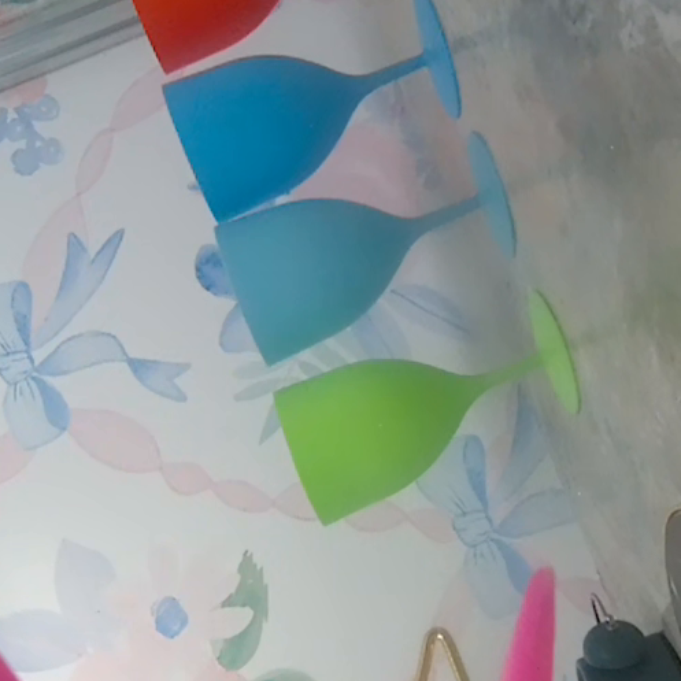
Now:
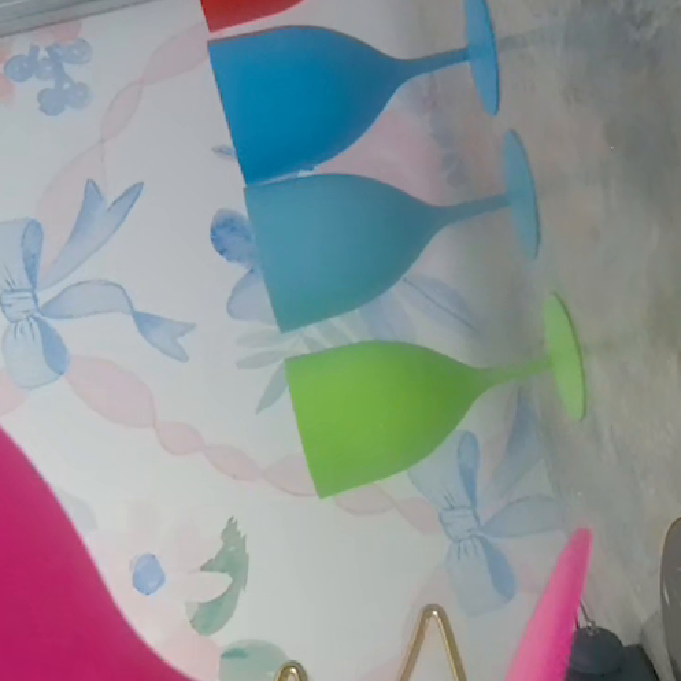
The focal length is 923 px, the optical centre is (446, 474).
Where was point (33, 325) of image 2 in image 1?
[31, 385]
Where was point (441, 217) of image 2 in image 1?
[416, 227]
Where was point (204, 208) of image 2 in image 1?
[187, 246]
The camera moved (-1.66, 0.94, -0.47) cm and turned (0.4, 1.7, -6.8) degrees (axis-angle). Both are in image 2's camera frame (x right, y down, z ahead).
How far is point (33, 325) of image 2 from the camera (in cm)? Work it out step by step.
Match in image 1: (31, 385)
Lens distortion: small, but non-square pixels can throw off triangulation
Depth by eye ≈ 77.4 cm
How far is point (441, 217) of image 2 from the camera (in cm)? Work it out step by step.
Match in image 1: (416, 227)
Lens distortion: small, but non-square pixels can throw off triangulation
Depth by eye ≈ 57.3 cm
